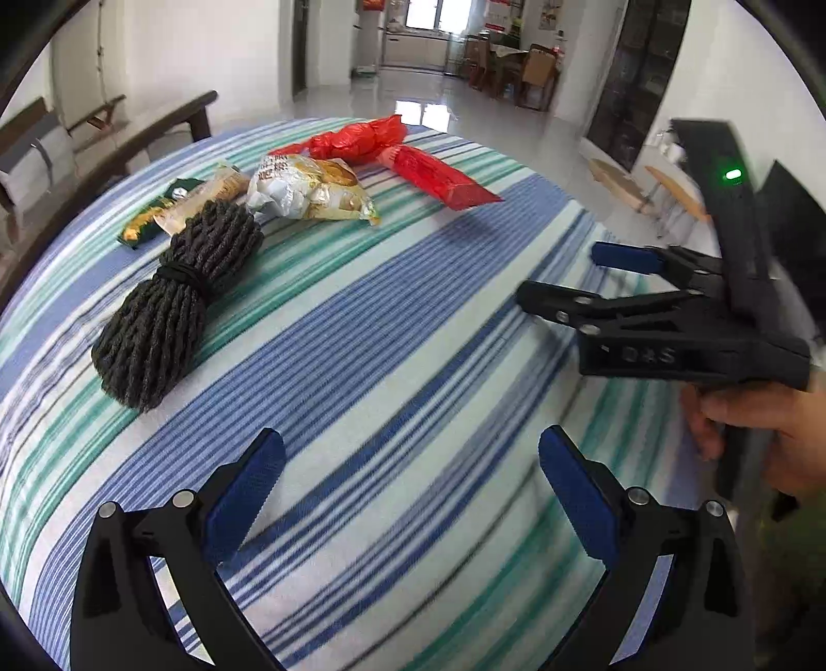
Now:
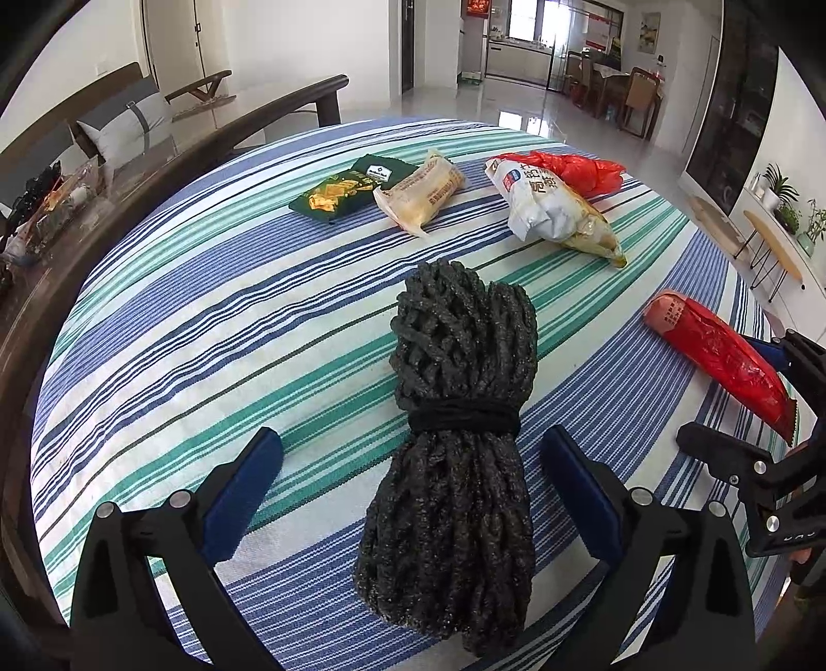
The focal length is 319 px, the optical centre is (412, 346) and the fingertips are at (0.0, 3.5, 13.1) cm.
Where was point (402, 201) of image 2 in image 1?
[173, 218]
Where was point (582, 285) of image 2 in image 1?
[324, 250]
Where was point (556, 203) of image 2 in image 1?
[282, 184]
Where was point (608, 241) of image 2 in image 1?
[349, 203]
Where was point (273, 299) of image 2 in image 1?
[94, 320]
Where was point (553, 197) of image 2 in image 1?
[279, 180]
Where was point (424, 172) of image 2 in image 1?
[202, 186]
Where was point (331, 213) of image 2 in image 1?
[135, 241]
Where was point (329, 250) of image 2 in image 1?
[131, 272]
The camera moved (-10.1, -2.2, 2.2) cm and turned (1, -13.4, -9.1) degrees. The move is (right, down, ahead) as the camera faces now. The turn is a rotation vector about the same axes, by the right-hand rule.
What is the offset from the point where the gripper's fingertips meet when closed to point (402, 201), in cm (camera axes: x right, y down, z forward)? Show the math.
In image 1: (173, 218)
Lens distortion: too large to triangulate
Depth by eye ≈ 17.0 cm
Right of the camera ≈ -0.6 cm
Down from the camera ≈ -8.4 cm
Offset = (right, down, depth) - fingertips = (-0.6, -8.4, 17.0) - (0.0, 3.5, 13.1) = (-0.6, -11.9, 3.9) cm
Is that point where the fingertips would close? no
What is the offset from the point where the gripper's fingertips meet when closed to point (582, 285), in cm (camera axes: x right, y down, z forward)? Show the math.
In image 1: (324, 250)
Lens distortion: too large to triangulate
Depth by eye ≈ 16.5 cm
Right of the camera ≈ 10.0 cm
Down from the camera ≈ -3.6 cm
Offset = (right, down, depth) - fingertips = (10.0, -3.6, 16.5) - (0.0, 3.5, 13.1) = (10.0, -7.1, 3.4) cm
Is that point where the fingertips would close? no
